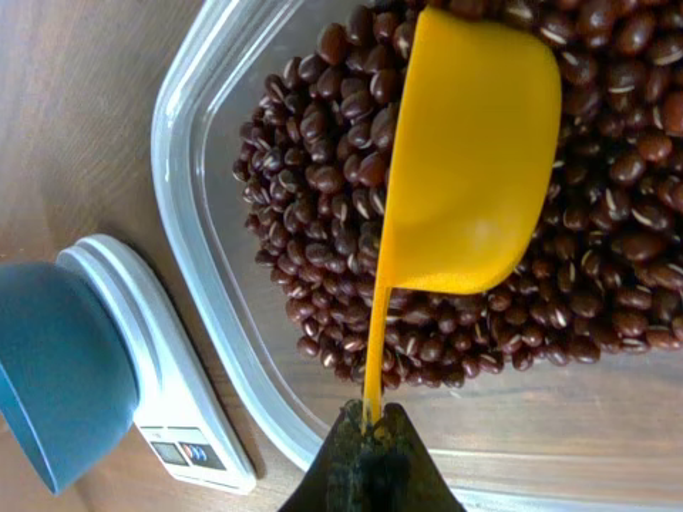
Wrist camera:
Measured from the camera, the spot at (312, 195) is 12.6 cm away.
Of the spot at (205, 488) and the spot at (121, 187), the one nearer the lens is the spot at (121, 187).
Relative to the camera, the spot at (47, 94) sits at a depth of 39.0 cm.
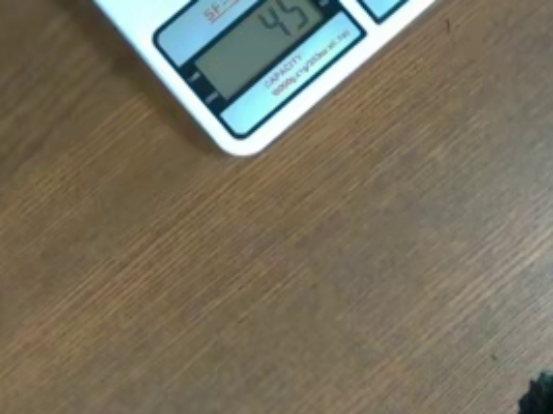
Measured from the camera, the spot at (241, 328) is 27.8 cm away.
Relative to the camera, the spot at (274, 108) sits at a depth of 26.8 cm.
